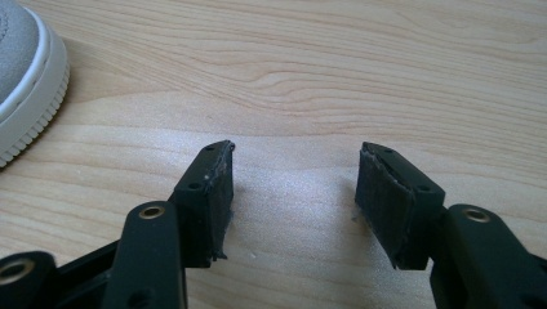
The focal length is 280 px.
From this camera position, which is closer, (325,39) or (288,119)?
(288,119)

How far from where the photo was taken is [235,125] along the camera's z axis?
0.412 ft

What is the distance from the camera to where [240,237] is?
10.1cm

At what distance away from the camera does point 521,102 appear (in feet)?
0.445

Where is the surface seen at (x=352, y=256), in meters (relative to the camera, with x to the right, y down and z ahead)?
(0.028, 0.036, 0.099)

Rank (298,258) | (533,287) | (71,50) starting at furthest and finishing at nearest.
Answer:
(71,50) > (298,258) > (533,287)

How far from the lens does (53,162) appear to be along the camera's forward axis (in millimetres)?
115

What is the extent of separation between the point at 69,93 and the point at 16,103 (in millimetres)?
29

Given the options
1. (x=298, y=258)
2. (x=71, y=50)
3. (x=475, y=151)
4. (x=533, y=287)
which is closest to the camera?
(x=533, y=287)

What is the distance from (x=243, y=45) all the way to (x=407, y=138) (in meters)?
0.096

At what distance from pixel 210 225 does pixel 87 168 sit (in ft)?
0.257

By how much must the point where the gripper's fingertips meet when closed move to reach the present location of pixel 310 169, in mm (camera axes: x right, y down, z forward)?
(6, 0, 3)

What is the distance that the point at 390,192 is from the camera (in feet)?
0.248

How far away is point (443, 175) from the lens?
0.115 m

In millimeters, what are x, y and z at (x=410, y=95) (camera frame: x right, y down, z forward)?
(67, -28, 136)

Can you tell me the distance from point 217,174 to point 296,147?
0.177 feet

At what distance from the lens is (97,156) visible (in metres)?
0.117

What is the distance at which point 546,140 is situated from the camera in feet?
0.410

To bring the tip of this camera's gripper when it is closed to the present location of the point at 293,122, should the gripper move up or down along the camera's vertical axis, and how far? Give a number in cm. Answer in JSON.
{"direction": "up", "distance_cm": 2.1}

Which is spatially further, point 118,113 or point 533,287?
point 118,113

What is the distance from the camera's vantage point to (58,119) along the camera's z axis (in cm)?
12.6

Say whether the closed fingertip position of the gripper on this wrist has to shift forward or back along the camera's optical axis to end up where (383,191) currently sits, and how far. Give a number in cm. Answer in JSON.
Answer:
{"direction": "back", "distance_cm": 3.4}

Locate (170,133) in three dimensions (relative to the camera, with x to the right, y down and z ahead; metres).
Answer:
(-0.045, -0.009, 0.123)

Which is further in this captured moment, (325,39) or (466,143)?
(325,39)

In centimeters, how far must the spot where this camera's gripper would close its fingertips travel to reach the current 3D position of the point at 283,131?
2.1

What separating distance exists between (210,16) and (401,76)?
0.112m

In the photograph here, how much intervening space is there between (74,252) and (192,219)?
0.064 meters
